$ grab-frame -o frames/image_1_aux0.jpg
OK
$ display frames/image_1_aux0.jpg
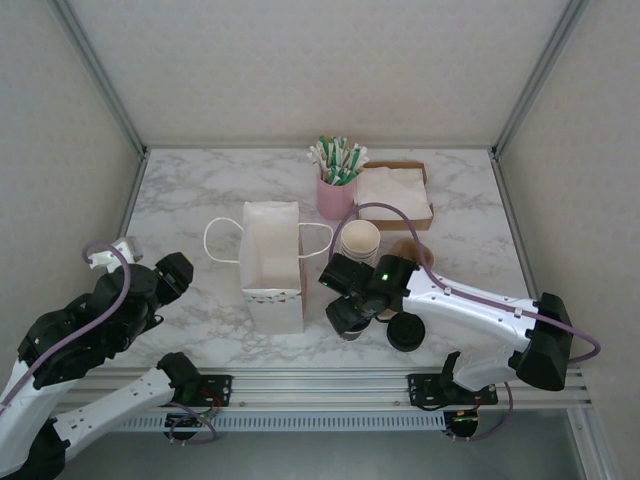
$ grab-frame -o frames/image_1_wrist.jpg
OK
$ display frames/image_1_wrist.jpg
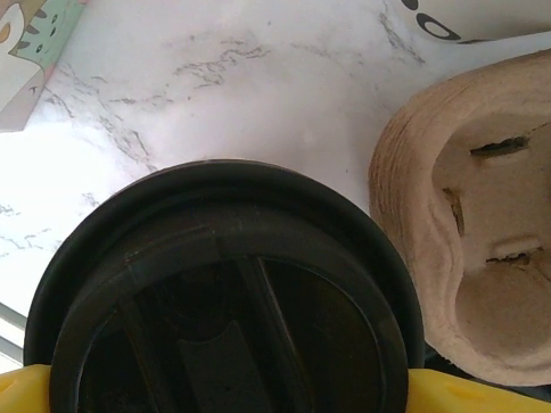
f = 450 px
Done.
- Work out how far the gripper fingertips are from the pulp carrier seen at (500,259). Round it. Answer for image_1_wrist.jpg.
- 14 cm in a straight line.
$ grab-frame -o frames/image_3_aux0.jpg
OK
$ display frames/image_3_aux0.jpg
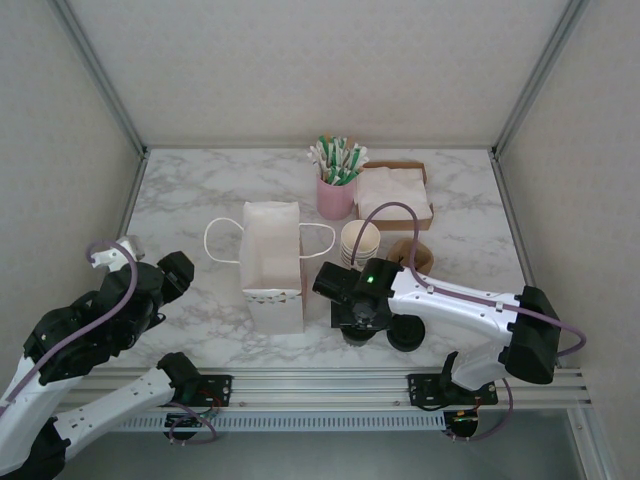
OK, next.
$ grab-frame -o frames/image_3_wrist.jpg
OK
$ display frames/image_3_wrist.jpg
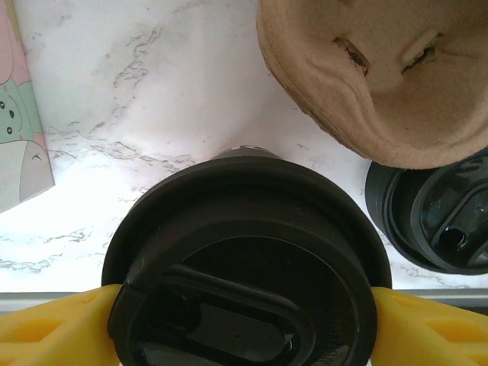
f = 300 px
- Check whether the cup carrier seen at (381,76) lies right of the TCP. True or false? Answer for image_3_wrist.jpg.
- True.
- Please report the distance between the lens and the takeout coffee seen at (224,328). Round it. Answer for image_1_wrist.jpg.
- That's 9 cm.
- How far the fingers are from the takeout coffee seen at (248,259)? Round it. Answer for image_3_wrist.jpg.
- Roughly 3 cm.
